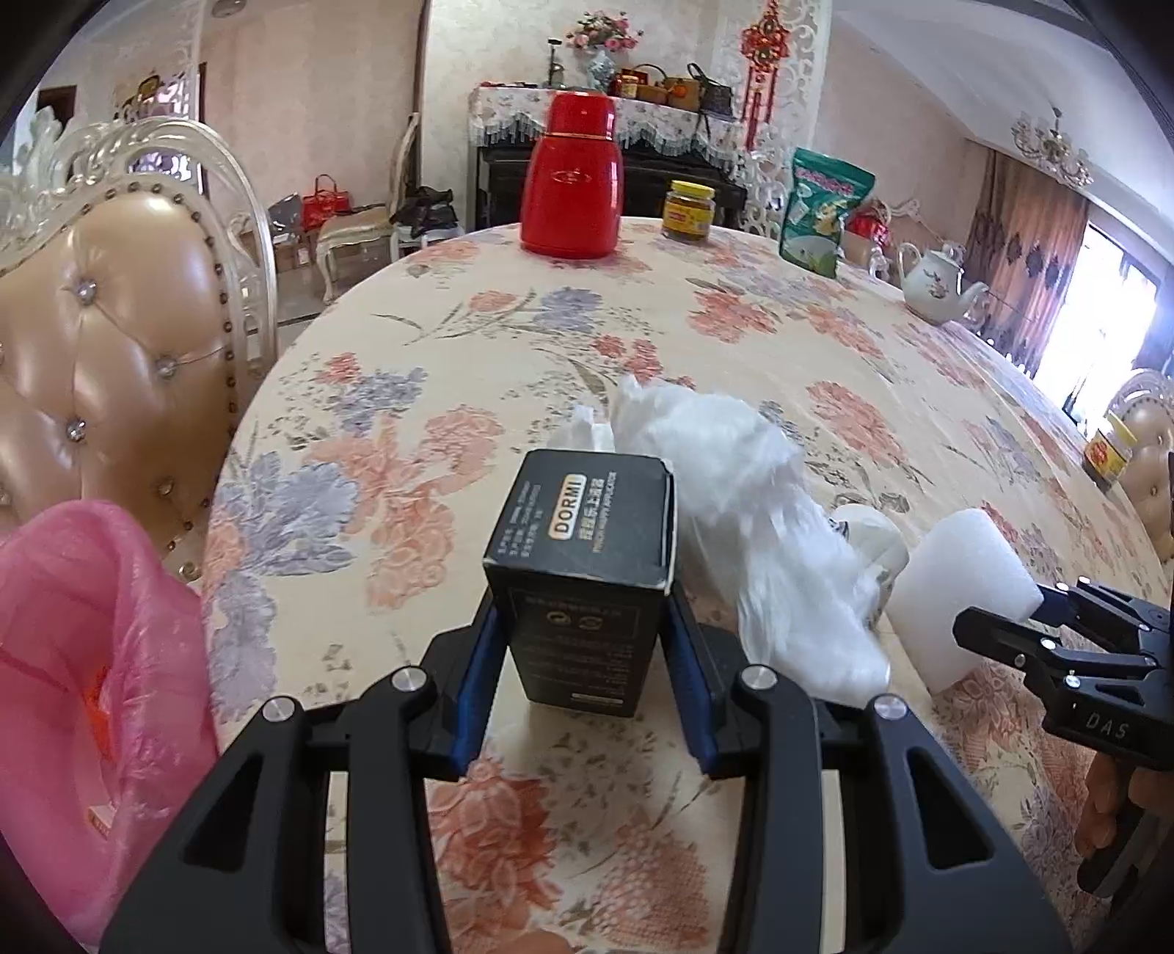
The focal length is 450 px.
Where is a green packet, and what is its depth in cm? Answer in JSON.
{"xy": [829, 187], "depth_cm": 62.2}
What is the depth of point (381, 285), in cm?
43.6
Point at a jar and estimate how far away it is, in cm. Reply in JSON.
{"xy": [690, 203], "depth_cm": 65.9}
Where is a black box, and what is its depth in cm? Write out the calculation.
Pixel: (580, 551)
Endpoints: (484, 566), (667, 590)
Apparent size = √((667 - 484)² + (590 - 566)²) = 185 px
Physical size ≈ 3.8 cm
Depth = focal length · physical size / apparent size = 450 · 3.8 / 185 = 9.2 cm
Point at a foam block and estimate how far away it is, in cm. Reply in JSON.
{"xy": [963, 564], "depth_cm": 14.8}
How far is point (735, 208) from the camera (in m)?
2.203
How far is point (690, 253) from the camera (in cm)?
64.4
